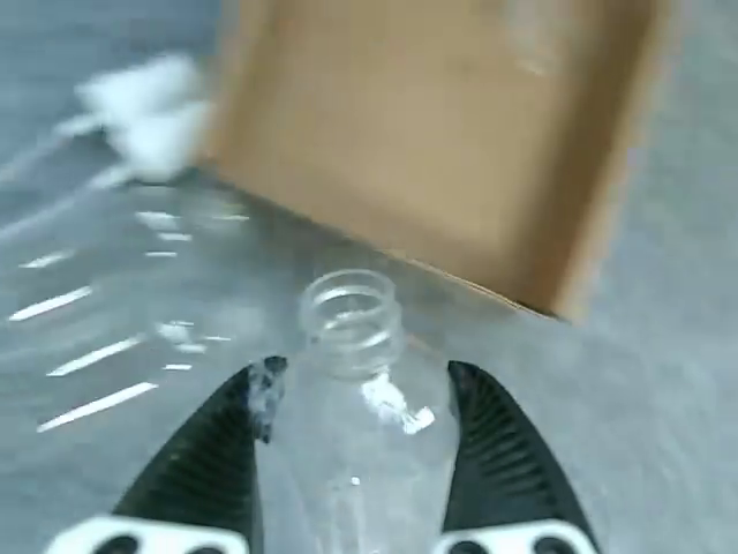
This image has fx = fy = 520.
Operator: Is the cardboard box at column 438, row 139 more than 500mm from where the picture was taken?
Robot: no
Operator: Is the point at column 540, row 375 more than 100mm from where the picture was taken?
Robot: yes
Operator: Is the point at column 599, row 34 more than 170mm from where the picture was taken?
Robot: yes
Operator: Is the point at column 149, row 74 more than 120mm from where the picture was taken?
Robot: yes
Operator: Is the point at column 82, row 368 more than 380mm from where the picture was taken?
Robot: no
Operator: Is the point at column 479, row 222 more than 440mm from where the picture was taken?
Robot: no
